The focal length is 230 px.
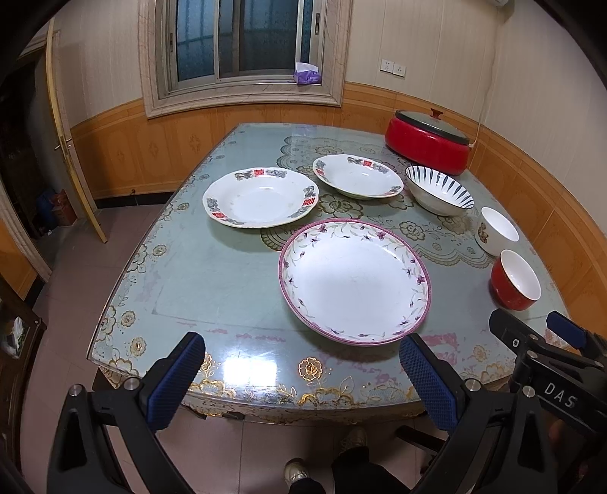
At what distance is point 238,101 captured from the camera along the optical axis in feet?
3.896

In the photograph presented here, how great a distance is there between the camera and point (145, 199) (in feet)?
5.600

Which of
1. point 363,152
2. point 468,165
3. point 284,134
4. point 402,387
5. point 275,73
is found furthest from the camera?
point 468,165

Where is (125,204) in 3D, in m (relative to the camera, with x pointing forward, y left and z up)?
(1.723, 1.695, 0.579)

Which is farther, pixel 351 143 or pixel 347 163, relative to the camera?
pixel 351 143

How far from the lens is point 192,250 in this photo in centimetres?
33.7

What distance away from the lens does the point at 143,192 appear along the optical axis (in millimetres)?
1665

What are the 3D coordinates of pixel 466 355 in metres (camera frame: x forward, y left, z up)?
(0.246, -0.231, -0.128)

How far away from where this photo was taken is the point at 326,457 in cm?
72.1

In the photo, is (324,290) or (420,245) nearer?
(324,290)

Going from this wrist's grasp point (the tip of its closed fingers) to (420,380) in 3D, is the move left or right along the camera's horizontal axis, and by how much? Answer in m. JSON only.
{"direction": "right", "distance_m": 0.052}

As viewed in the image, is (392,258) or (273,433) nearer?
(392,258)

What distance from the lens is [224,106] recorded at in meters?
1.219

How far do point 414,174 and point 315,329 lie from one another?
0.464m

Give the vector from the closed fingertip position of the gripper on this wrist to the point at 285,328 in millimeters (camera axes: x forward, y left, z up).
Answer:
(134, 18, -41)

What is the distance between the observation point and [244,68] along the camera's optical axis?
3.626 feet

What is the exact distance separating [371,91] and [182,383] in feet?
5.333

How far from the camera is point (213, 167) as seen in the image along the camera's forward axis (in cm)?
53.1

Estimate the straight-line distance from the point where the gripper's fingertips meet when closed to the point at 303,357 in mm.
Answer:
132

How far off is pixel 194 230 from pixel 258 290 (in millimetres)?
171

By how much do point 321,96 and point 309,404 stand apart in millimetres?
1557

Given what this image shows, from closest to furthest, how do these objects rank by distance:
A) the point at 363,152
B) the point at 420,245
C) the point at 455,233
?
1. the point at 420,245
2. the point at 455,233
3. the point at 363,152

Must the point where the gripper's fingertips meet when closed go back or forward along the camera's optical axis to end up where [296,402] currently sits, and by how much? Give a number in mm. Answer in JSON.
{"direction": "forward", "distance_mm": 78}

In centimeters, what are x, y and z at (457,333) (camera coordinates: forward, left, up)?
(27.0, -22.6, -9.9)

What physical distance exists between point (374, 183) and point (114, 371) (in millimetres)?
588

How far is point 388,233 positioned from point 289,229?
0.161m

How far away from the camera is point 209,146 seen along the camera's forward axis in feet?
4.677
